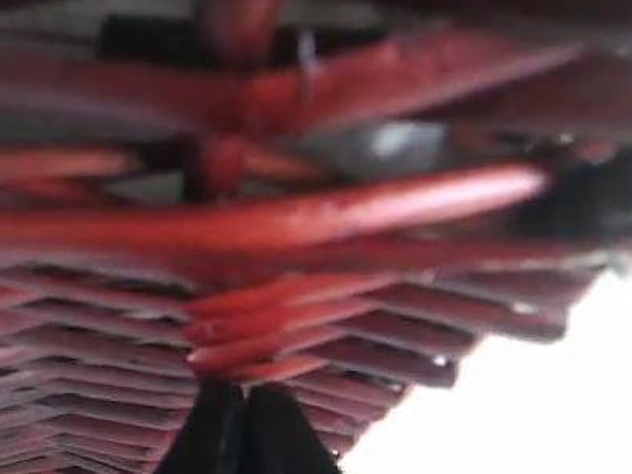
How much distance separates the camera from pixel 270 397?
0.358 feet

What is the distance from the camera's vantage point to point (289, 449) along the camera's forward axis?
0.310 feet

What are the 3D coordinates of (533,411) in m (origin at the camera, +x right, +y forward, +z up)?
(0.078, 0.296, -0.063)

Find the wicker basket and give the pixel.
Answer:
(211, 189)

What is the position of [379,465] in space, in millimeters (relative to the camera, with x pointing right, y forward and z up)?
(21, 275, -79)

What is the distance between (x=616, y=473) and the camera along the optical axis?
0.951ft

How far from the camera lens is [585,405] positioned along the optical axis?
0.990ft

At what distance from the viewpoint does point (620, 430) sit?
299 mm

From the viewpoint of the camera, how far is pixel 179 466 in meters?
0.089

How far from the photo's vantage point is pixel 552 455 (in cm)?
28.9

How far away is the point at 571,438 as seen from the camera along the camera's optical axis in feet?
0.963
